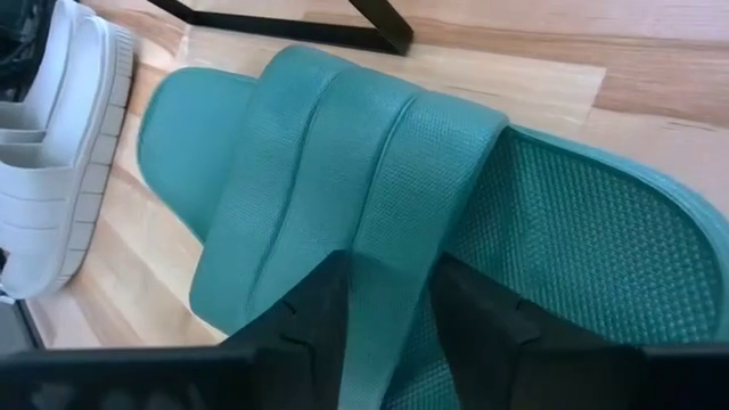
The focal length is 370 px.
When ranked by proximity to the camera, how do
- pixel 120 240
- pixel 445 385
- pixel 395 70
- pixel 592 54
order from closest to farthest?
pixel 445 385, pixel 592 54, pixel 395 70, pixel 120 240

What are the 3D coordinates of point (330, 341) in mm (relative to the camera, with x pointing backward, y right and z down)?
(-71, -6, 27)

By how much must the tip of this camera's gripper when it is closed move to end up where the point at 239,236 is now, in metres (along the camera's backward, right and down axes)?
(-0.002, -0.047, -0.008)

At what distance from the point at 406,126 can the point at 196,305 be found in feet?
0.296

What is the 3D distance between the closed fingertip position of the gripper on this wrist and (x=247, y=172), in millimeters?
53

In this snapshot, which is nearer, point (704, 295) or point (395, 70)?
point (704, 295)

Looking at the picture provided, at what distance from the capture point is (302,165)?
102mm

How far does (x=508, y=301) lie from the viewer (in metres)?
0.075

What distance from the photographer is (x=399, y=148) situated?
9.1 centimetres

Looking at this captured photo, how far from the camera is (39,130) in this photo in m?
0.342

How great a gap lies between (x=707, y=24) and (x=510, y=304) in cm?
10.3

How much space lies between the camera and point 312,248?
100 millimetres

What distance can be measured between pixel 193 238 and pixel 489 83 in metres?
0.192

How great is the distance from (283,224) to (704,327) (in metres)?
0.098

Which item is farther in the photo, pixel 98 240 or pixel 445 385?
pixel 98 240

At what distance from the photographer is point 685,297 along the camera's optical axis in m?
0.076

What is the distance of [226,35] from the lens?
0.805ft

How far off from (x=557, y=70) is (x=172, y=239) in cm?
23.6

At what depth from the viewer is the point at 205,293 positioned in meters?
0.120

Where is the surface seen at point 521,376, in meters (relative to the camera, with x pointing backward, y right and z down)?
(-0.061, 0.026, 0.029)

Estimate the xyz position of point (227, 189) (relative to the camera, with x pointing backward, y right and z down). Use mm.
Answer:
(-114, -42, -4)

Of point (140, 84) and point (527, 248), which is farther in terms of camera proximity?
point (140, 84)

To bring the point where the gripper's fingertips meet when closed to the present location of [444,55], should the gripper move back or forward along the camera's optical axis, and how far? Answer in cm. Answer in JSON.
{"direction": "forward", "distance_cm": 4.1}

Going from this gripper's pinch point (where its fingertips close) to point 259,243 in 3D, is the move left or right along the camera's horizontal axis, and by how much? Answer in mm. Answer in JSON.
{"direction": "left", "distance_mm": 41}

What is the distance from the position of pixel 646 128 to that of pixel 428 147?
72mm

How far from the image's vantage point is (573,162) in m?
0.092

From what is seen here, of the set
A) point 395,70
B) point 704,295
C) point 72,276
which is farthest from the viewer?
point 72,276
